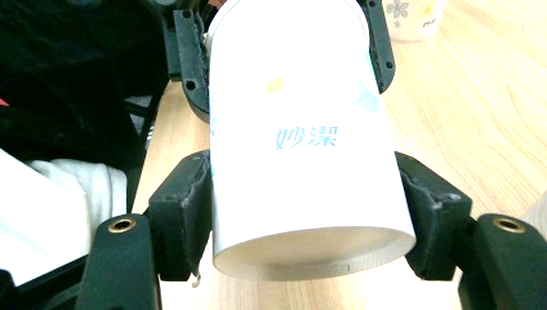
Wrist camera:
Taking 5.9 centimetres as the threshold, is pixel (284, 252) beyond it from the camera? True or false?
true

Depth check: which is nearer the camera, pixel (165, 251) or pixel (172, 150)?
pixel (165, 251)

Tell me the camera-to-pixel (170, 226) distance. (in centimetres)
about 7 centimetres

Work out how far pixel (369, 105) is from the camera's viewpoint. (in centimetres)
about 8 centimetres

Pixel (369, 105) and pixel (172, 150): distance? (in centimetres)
about 26 centimetres

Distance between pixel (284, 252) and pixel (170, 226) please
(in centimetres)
about 3 centimetres

